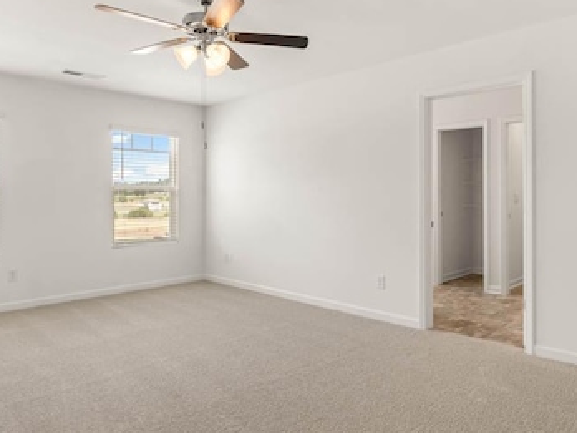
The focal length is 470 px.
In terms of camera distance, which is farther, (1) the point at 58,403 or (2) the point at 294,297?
(2) the point at 294,297

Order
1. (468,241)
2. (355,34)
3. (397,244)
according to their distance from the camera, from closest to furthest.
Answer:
(355,34) < (397,244) < (468,241)

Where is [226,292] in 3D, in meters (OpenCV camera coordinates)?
(-0.76, 0.95, 6.01)

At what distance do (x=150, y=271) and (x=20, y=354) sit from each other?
8.36 feet

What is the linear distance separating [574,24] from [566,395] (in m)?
2.57

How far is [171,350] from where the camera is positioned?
3.91 metres

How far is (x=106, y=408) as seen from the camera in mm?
2893

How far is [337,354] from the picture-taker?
375 cm

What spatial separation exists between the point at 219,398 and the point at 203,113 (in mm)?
4719

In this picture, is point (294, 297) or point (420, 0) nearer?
point (420, 0)

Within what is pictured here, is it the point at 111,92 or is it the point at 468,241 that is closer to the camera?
the point at 111,92

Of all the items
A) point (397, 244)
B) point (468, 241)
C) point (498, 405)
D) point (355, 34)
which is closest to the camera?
point (498, 405)

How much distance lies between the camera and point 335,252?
16.9ft

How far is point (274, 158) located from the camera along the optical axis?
19.1 ft

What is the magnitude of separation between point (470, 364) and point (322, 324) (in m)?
1.50

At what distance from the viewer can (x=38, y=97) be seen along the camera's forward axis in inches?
213

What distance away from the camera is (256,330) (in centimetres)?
440

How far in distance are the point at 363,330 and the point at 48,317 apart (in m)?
3.19

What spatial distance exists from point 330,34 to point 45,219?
386 centimetres

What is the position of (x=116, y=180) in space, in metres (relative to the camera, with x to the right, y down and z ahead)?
(-2.17, -0.47, 6.13)

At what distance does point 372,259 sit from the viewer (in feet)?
15.7

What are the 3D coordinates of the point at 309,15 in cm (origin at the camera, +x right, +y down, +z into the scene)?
(16, -146, 337)

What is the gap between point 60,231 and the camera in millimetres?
5633
